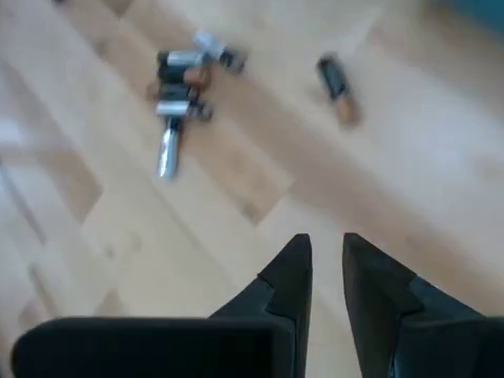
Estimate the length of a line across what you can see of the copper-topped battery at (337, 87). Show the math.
Physical span: about 5.1 cm
Edge pixels: (324, 56), (352, 123)
Span in pixels = sqrt((352 - 324)^2 + (123 - 56)^2) = 73 px
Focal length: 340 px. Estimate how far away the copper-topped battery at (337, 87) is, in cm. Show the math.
Depth = focal length * physical span / span in pixels = 340 * 5.1 / 73 = 23.8 cm
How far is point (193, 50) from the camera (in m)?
0.295
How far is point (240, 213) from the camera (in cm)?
25.7
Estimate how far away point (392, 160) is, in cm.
21.6
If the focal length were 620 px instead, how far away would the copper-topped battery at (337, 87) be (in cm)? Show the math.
Depth = focal length * physical span / span in pixels = 620 * 5.1 / 73 = 43.3 cm
